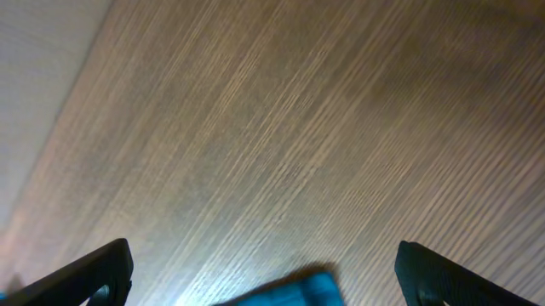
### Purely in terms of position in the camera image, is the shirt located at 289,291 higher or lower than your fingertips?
lower

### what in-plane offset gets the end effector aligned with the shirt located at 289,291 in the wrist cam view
right by 0.6 inches / down by 4.0 inches

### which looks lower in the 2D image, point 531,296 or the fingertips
point 531,296

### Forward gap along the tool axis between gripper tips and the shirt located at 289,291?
roughly 2.6 inches

